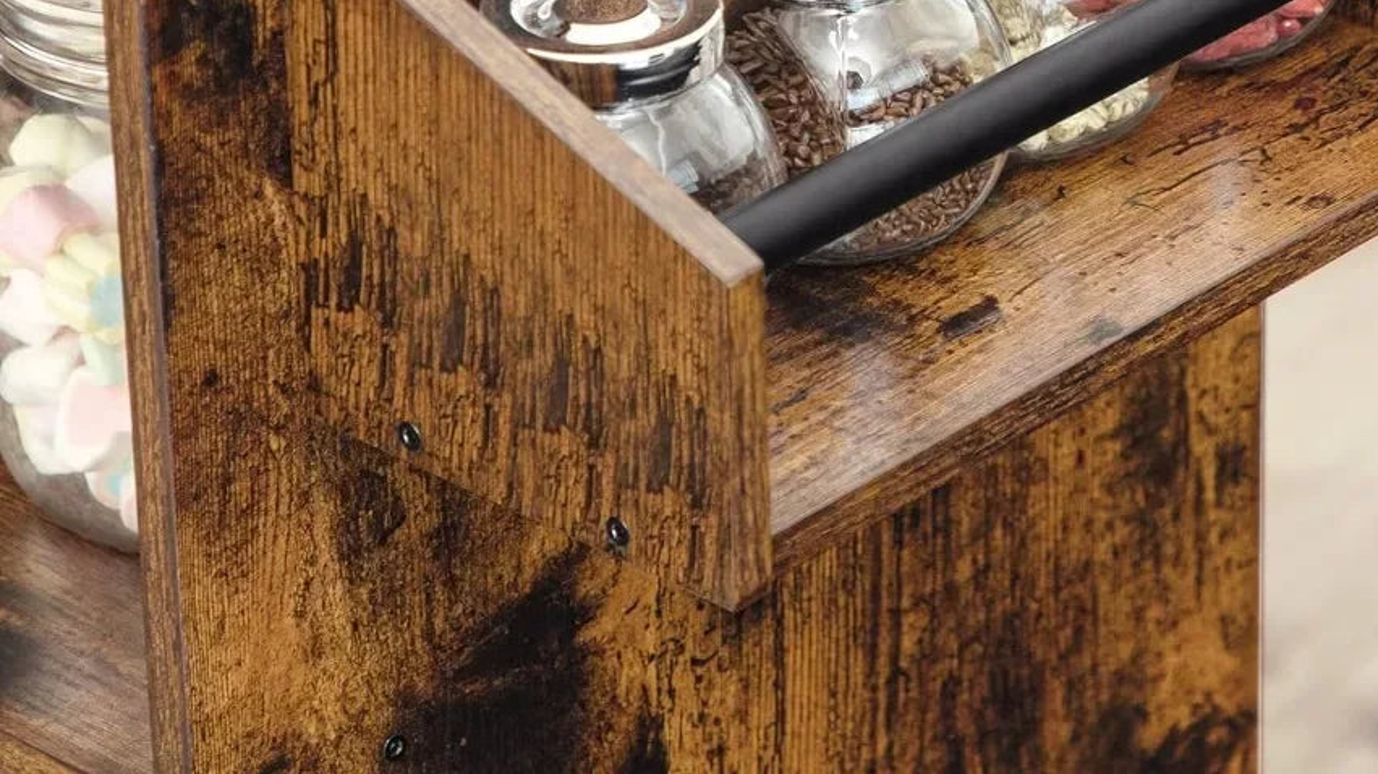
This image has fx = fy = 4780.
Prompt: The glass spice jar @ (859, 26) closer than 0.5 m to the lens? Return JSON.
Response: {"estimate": false}

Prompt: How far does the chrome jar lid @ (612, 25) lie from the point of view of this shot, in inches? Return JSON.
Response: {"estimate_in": 41.2}

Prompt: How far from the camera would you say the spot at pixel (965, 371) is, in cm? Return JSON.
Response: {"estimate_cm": 106.3}

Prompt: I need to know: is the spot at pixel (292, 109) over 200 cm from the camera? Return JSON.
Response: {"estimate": false}

